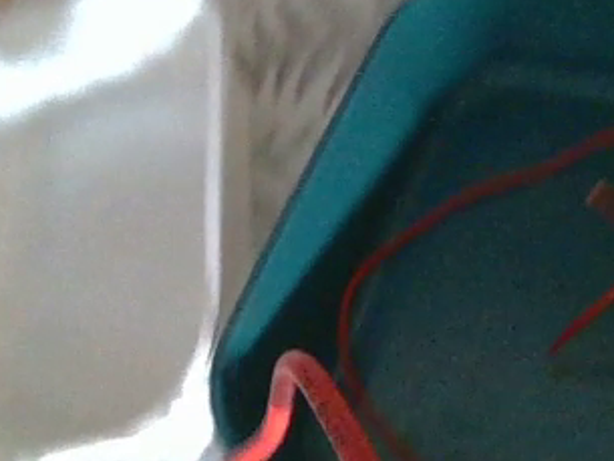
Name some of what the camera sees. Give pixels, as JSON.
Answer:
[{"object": "red cable", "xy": [337, 433]}]

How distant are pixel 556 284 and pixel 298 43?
0.210 m

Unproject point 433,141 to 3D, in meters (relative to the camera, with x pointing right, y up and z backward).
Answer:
(0.061, 0.042, -0.376)

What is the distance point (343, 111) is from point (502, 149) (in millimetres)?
86

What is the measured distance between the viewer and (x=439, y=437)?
305 mm

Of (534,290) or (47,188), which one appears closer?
(534,290)

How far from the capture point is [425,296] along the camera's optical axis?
0.338 m

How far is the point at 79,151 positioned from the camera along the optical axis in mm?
457

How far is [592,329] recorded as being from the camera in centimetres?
30.4

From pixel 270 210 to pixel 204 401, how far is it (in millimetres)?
125

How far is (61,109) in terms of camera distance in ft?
1.523

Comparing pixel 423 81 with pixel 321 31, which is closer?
pixel 423 81

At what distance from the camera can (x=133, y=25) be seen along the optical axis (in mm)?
428

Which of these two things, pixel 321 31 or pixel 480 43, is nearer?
pixel 480 43

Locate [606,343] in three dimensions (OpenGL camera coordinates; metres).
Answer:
(0.119, -0.045, -0.299)

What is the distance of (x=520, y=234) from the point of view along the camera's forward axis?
0.338 metres

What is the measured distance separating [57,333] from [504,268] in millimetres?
220

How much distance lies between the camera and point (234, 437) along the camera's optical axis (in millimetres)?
272
